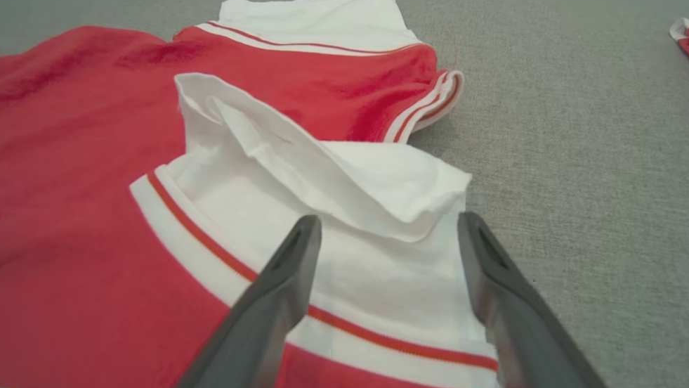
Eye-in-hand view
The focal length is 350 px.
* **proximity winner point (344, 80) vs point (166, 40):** point (344, 80)
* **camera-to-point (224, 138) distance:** 14.7cm
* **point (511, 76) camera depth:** 20.6cm
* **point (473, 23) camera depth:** 25.7cm
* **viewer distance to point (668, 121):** 17.3cm
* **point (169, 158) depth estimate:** 18.0cm
